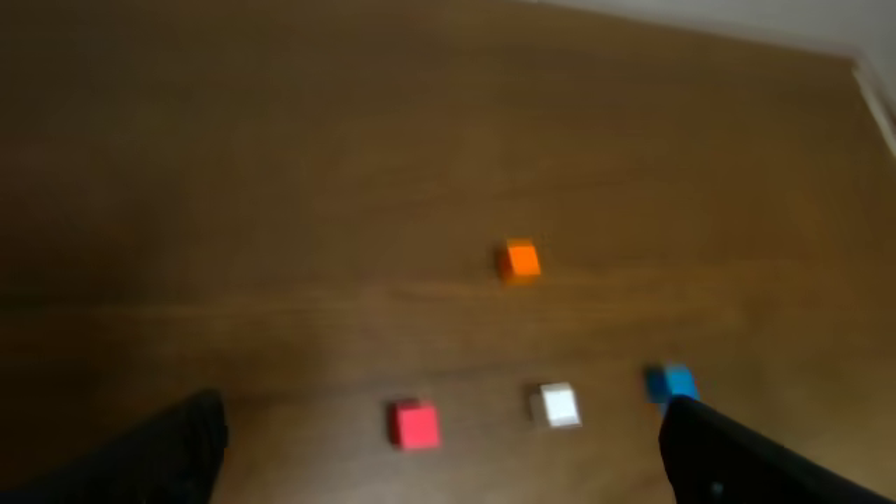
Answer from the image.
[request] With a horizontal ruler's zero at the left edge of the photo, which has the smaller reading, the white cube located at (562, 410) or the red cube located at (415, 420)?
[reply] the red cube
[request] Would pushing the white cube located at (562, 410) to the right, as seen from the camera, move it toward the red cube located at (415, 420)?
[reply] no
